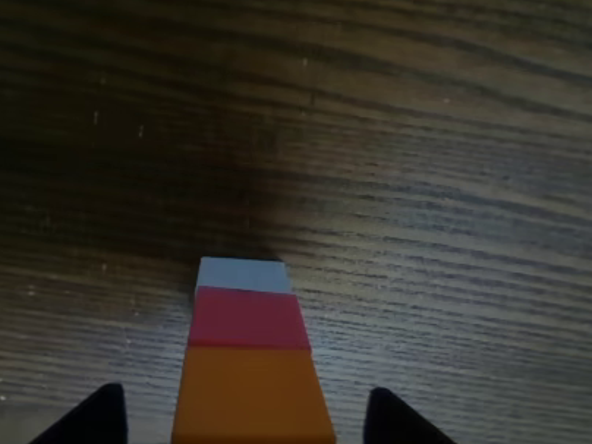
Query: Measure how far the red cube at [245, 317] is from the gripper's fingertips.
Result: 2.2 centimetres.
Query: How far am I from the grey cube at [242, 274], measured at the fingertips?
Result: 4.6 centimetres.
Query: Give me the side offset to the orange cube at [249, 413], measured from the fingertips.
Result: Right: 0.2 centimetres.
Query: How far is the orange cube at [249, 413] from me, looking through this camera?
Result: 7.8 centimetres.
Query: tell me up or down in the wrist image to point at the orange cube at [249, 413]
Result: Up.
